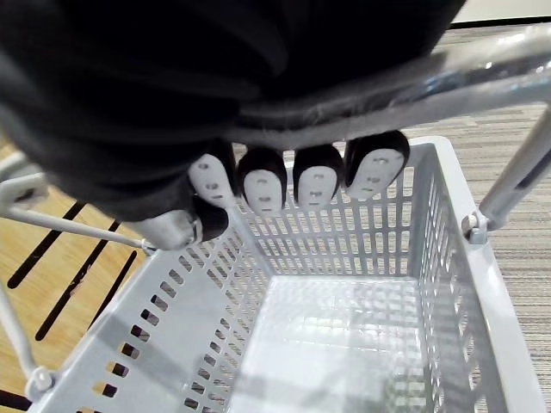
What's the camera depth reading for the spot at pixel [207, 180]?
0.089 m
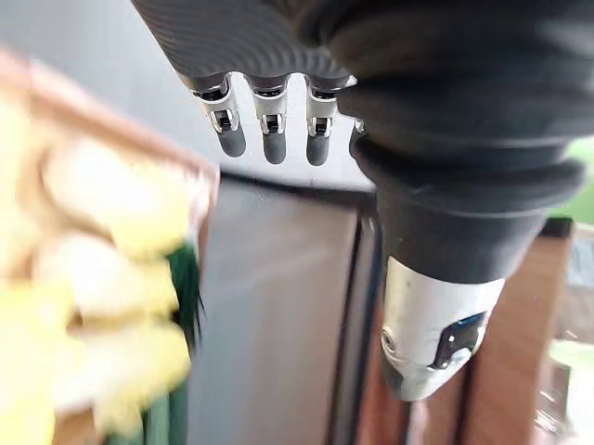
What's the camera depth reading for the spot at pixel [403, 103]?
0.055 m
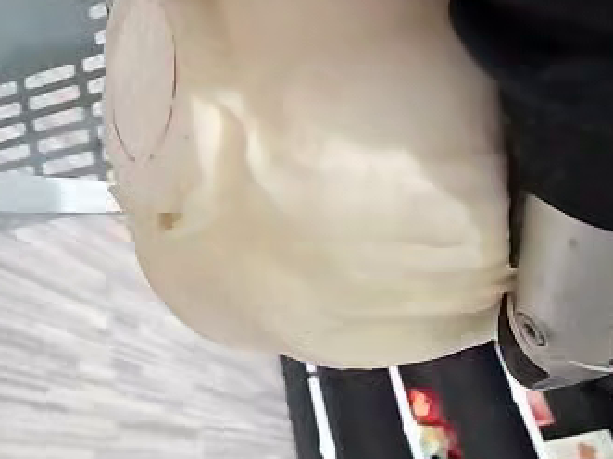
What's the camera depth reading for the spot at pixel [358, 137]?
0.088 m
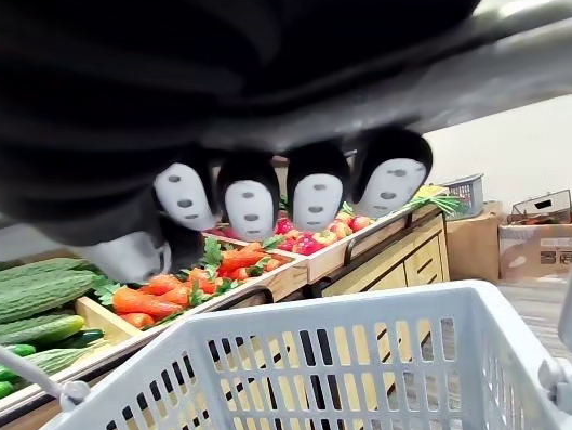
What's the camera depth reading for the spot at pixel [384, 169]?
0.082 m
